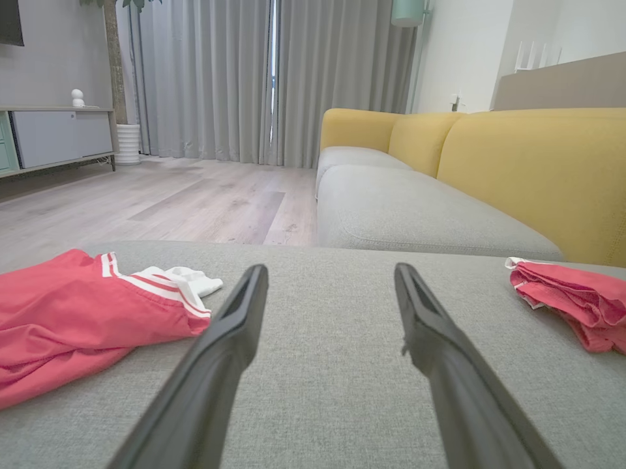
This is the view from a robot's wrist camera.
viewer distance to the crumpled garment at pixel (35, 326) (m): 0.24
further back: pixel (503, 324) or pixel (548, 51): pixel (548, 51)
depth reading for pixel (329, 86) (m): 3.51
range to pixel (205, 138) (m): 3.70
camera depth of pixel (134, 412) (m): 0.21
Euclidean distance pixel (37, 63) to the crumpled garment at pixel (35, 326) (m): 2.99
